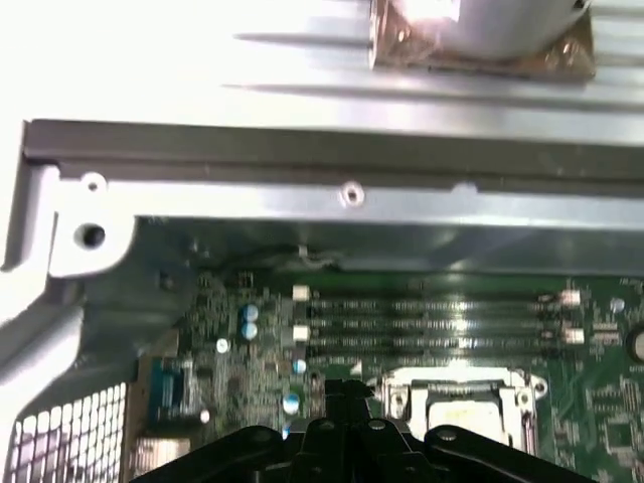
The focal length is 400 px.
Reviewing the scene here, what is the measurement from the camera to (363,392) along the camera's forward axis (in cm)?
14.3

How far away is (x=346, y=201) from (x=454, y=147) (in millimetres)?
25

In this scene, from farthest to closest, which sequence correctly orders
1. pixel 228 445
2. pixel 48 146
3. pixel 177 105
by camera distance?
pixel 177 105 → pixel 228 445 → pixel 48 146

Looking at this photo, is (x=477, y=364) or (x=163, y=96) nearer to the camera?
(x=477, y=364)

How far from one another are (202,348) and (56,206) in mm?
153

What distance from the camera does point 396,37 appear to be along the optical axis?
0.273 metres

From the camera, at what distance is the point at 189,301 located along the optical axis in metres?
0.171

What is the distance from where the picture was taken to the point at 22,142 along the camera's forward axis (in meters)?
0.077

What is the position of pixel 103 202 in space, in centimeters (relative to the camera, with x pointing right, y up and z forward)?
(-4.1, 0.8, 7.6)

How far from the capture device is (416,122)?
0.274 meters

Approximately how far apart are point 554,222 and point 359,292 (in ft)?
0.488

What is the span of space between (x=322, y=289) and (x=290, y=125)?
115mm

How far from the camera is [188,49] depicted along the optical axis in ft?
0.884

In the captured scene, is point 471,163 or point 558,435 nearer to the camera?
point 471,163

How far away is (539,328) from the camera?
225 millimetres

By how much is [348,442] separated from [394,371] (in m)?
0.115

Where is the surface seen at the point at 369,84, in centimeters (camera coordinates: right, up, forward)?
(3.5, 11.3, 27.7)

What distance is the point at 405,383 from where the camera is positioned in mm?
215

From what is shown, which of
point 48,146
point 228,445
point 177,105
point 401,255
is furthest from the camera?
point 177,105

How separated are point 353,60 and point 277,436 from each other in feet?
0.825

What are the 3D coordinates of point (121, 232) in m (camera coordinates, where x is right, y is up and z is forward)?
(-0.038, 0.002, 0.076)

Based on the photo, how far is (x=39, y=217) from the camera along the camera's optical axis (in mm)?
77

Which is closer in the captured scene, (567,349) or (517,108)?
(567,349)
